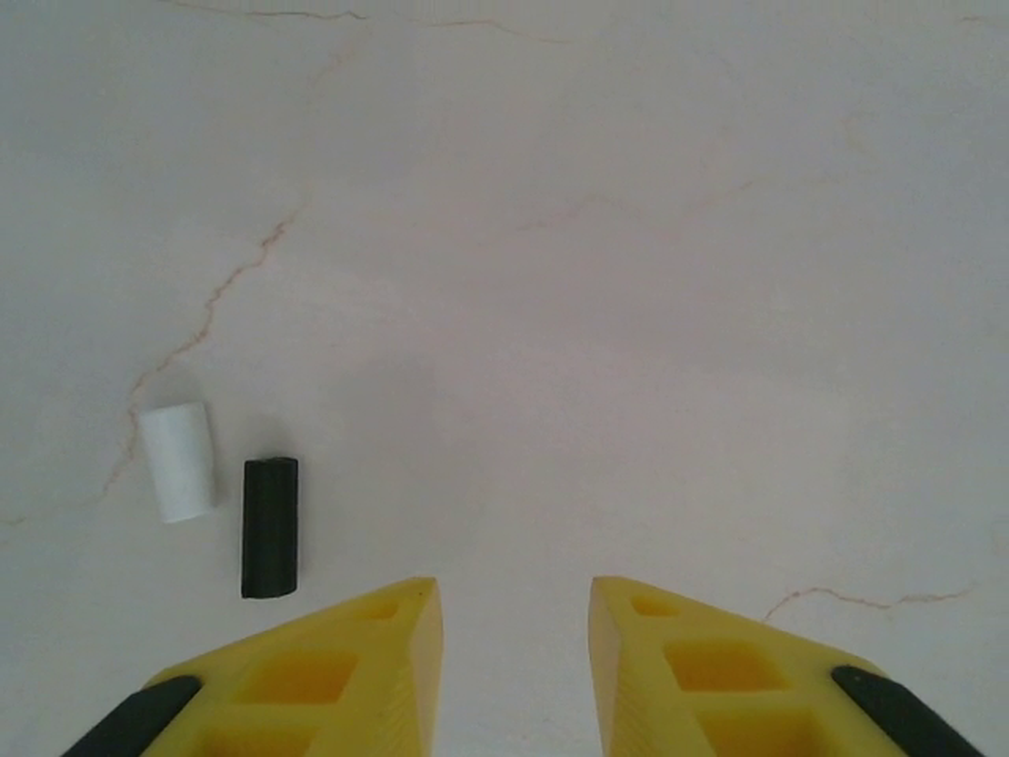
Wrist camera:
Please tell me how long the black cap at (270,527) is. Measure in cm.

3.9

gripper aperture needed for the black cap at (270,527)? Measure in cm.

1.4

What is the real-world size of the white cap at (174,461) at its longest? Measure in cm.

3.1

